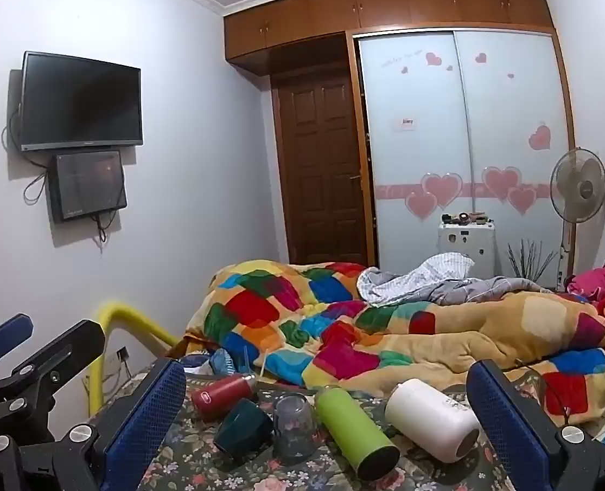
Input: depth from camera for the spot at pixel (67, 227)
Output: Approx. 120 centimetres
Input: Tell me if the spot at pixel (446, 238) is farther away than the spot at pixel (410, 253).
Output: No
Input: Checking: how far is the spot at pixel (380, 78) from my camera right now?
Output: Approx. 210 centimetres
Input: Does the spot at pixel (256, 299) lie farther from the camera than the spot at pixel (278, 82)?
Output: No
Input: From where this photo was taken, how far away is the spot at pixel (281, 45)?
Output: Approx. 227 centimetres
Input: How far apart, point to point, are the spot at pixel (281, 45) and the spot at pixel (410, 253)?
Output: Approx. 187 centimetres
